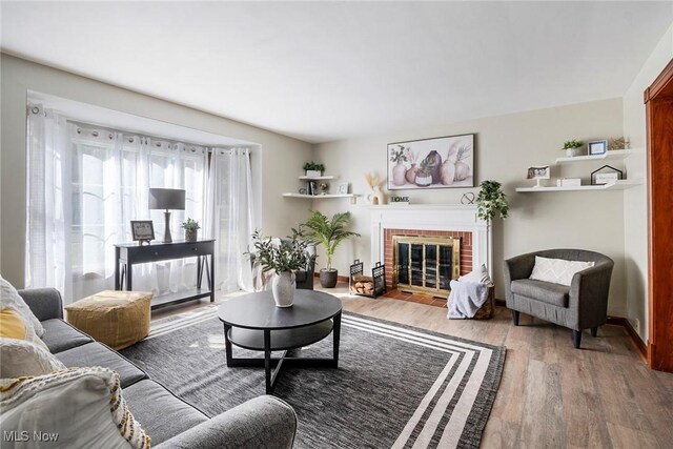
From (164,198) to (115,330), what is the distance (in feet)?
5.42

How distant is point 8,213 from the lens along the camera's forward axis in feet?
8.13

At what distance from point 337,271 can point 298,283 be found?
3.74ft

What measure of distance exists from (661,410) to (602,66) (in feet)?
8.44

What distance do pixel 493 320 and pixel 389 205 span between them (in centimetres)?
199

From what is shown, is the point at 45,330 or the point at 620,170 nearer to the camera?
the point at 45,330

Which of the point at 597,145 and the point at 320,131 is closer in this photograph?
the point at 597,145

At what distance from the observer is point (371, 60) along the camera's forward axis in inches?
97.4

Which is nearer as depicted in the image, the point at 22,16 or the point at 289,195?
the point at 22,16

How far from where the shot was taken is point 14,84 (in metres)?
2.47

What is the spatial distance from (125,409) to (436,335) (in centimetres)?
274

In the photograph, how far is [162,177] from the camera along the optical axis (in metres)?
4.16

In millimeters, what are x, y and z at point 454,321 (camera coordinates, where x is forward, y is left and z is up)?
(3375, -1294, -1058)

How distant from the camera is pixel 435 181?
4.36 meters

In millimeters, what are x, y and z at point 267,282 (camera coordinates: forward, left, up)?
(4160, 928, -780)

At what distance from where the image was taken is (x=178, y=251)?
149 inches

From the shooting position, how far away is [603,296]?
108 inches

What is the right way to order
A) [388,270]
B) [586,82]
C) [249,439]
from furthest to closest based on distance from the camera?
[388,270] → [586,82] → [249,439]

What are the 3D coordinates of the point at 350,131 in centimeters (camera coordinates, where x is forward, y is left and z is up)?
(475, -22, 142)

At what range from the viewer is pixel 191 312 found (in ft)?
11.9

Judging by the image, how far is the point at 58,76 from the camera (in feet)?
8.81

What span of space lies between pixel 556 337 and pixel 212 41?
152 inches

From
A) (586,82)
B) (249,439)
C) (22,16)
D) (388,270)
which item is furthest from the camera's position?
(388,270)
